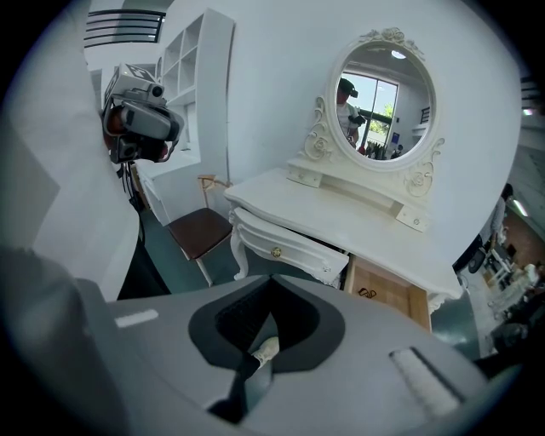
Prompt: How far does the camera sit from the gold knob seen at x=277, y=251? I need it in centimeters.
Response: 40.6 cm

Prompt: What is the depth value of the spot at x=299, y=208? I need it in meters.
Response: 0.459 m

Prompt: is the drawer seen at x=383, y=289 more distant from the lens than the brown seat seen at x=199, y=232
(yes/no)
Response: no

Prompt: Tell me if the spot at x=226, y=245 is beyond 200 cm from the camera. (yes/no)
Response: no

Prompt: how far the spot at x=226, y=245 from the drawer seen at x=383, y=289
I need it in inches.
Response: 48.9 in

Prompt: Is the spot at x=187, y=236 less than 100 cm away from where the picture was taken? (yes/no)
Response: yes

